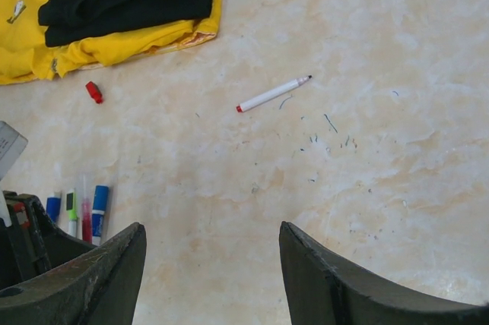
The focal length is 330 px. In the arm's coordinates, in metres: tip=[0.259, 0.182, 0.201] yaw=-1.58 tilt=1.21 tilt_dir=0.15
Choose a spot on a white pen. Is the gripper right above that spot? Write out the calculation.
White pen: at (274, 93)
Going straight down, the gripper lands at: (289, 261)
Offset right in the picture ≈ -0.004 m
Offset up in the picture ≈ 0.177 m
Picture right, in the arm's axes = (cos(yaw), sin(yaw)) = (cos(-1.58), sin(-1.58)) = (-0.009, -1.000)
Picture up, in the arm's axes = (-sin(yaw), cos(yaw)) = (1.000, -0.009)
Move = offset right · picture right + offset up · picture up = -0.004 · (-0.009, -1.000) + 0.177 · (1.000, -0.009) = (0.177, 0.002) m
Target = tip + move = (0.259, 0.182) + (0.177, 0.002) = (0.436, 0.184) m
Length of the move = √(0.177² + 0.002²) = 0.177 m
Lined up (within 0.02 m)? 0.177 ≥ 0.02, so no
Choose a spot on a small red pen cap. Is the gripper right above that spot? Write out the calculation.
Small red pen cap: at (94, 92)
Going straight down, the gripper lands at: (289, 261)
Offset right in the picture ≈ -0.247 m
Offset up in the picture ≈ 0.230 m
Picture right, in the arm's axes = (cos(yaw), sin(yaw)) = (cos(-1.58), sin(-1.58)) = (-0.009, -1.000)
Picture up, in the arm's axes = (-sin(yaw), cos(yaw)) = (1.000, -0.009)
Move = offset right · picture right + offset up · picture up = -0.247 · (-0.009, -1.000) + 0.230 · (1.000, -0.009) = (0.232, 0.245) m
Target = tip + move = (0.259, 0.182) + (0.232, 0.245) = (0.491, 0.427) m
Length of the move = √(0.232² + 0.245²) = 0.337 m
Lined up (within 0.02 m)? 0.337 ≥ 0.02, so no
